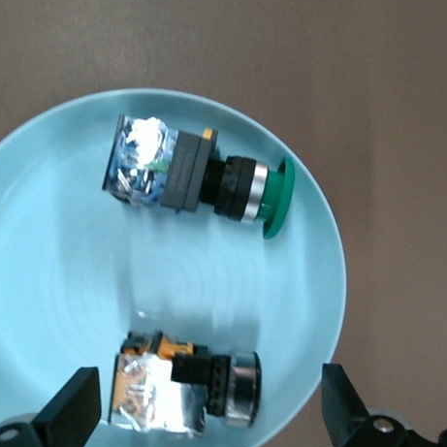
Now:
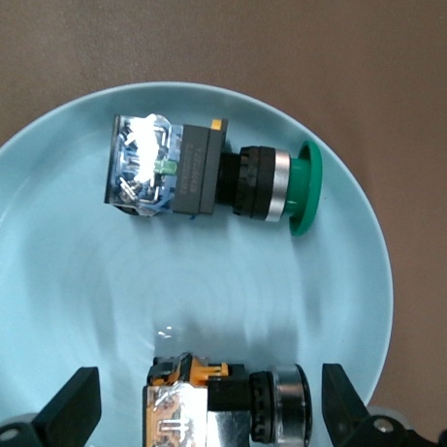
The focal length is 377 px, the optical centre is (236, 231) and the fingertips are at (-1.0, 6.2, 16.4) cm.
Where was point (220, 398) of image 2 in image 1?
[182, 372]
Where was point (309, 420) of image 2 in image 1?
[258, 400]
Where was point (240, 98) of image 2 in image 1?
[232, 113]
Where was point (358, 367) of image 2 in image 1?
[308, 362]
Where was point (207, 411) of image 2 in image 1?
[169, 382]
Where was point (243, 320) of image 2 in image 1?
[212, 308]
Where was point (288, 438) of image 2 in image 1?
[237, 414]
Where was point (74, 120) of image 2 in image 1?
[83, 114]
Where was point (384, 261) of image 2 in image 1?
[341, 271]
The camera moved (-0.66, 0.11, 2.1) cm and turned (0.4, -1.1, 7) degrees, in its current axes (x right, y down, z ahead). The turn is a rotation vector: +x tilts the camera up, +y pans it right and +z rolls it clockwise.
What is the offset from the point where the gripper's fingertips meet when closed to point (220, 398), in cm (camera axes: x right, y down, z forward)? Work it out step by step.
In image 1: (182, 372)
Lens distortion: small
Corrected for the turn = (182, 372) rotated by (-0.4, 1.1, -7) degrees = (207, 380)
Disparity in y = 380 − 398 = -18 px
Pixels from centre = 380 − 231 = 149 px
Depth = (focal length × move down − pixels from centre × move ahead) / disparity = (377 × 0.11 − 149 × 2.1) / (-18) = (41.47 − 312.9) / (-18) = -271.43 / (-18) = 15.1 cm
Right of the camera = (x − centre x) × depth / focal length = (220 − 236) × 15.1 / 377 = -0.6 cm
Down from the camera = (y − centre y) × depth / focal length = (398 − 231) × 15.1 / 377 = 6.7 cm
From the fingertips = (right, down, depth) − fingertips = (-0.6, 6.7, 15.1) − (-1.0, 6.2, 16.4) = (0.4, 0.5, -1.3) cm
Would closing now pinch that exact spot? yes
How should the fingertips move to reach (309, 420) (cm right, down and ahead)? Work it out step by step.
In image 1: (258, 400)
Lens distortion: small
Corrected for the turn = (258, 400) rotated by (-0.4, 1.1, -7) degrees = (286, 399)
Disparity in x = 286 − 309 = -23 px
Pixels from centre = 286 − 236 = 50 px
Depth = (focal length × move right − pixels from centre × move ahead) / disparity = (377 × (-0.66) − 50 × 2.1) / (-23) = (-248.82 − 105) / (-23) = -353.82 / (-23) = 15.4 cm
Right of the camera = (x − centre x) × depth / focal length = (309 − 236) × 15.4 / 377 = 3.0 cm
Down from the camera = (y − centre y) × depth / focal length = (420 − 231) × 15.4 / 377 = 7.7 cm
From the fingertips = (right, down, depth) − fingertips = (3.0, 7.7, 15.4) − (-1.0, 6.2, 16.4) = (4.0, 1.5, -1.0) cm
Would closing now pinch that exact spot? maybe
